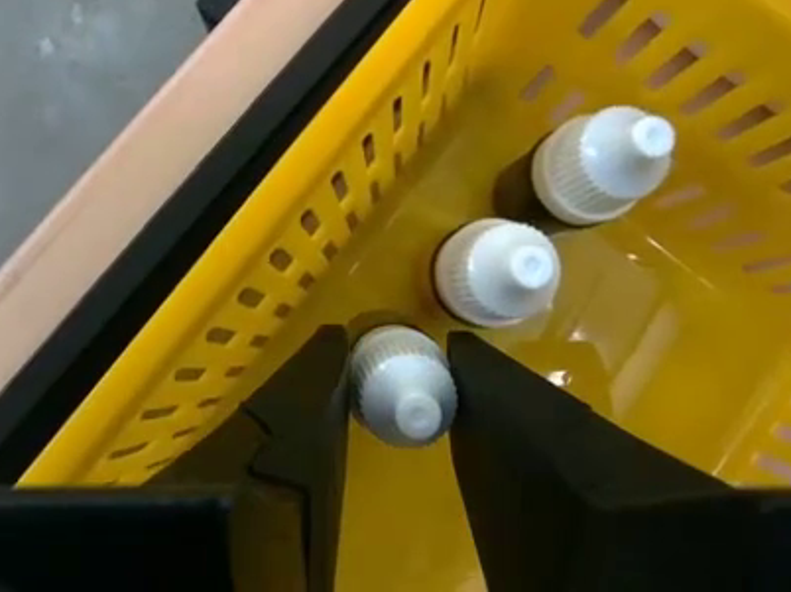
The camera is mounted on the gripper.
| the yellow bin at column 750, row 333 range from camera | 5.2 in |
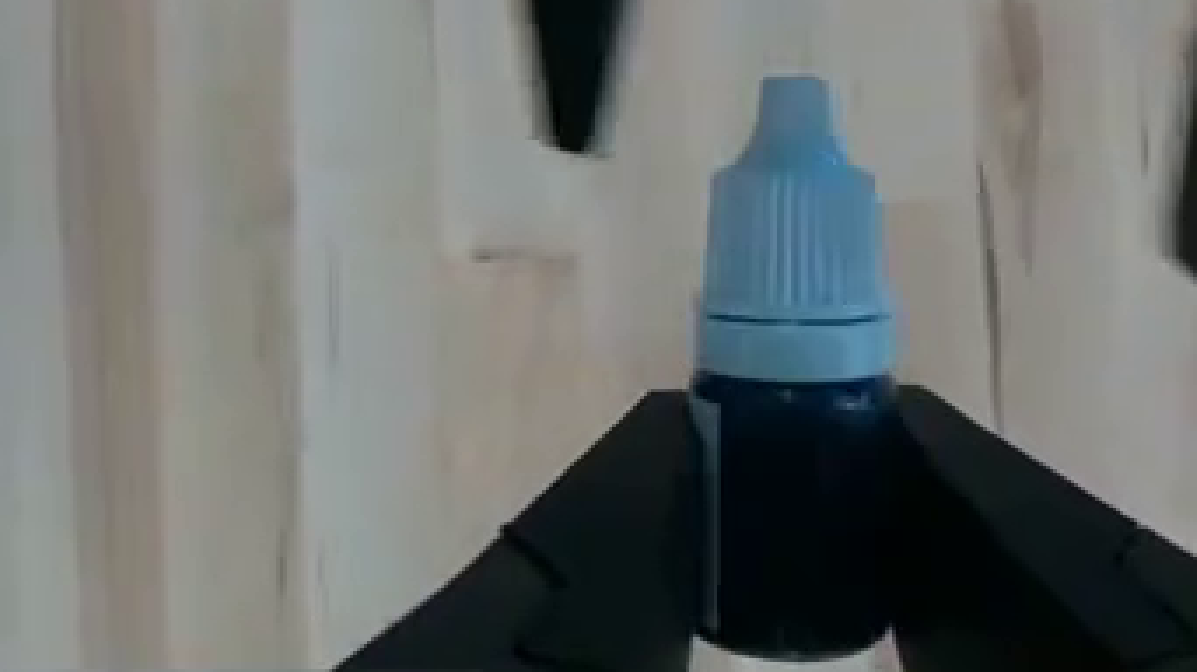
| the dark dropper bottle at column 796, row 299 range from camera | 3.7 in |
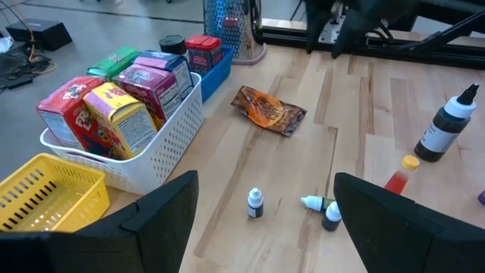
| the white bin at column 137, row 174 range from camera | 11.7 in |
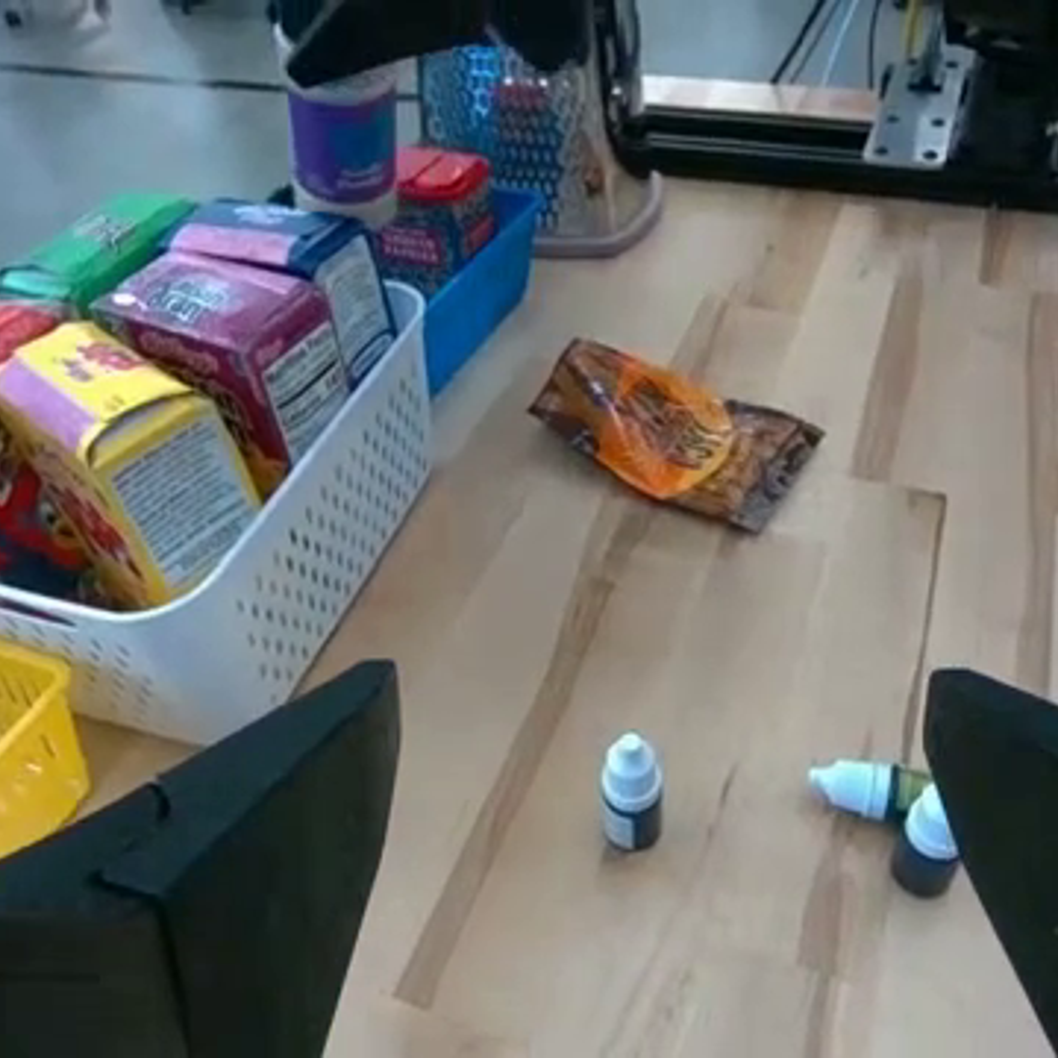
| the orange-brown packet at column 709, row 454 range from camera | 16.9 in |
